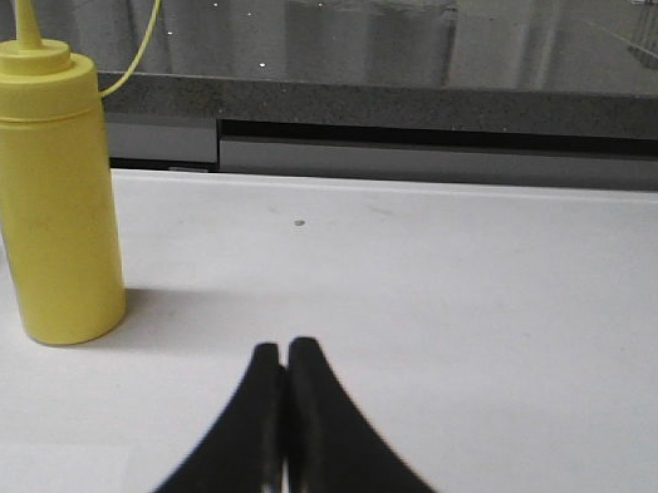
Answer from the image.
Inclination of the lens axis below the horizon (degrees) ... 31
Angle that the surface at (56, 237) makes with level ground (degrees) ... 89
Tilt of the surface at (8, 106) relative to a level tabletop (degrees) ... 76
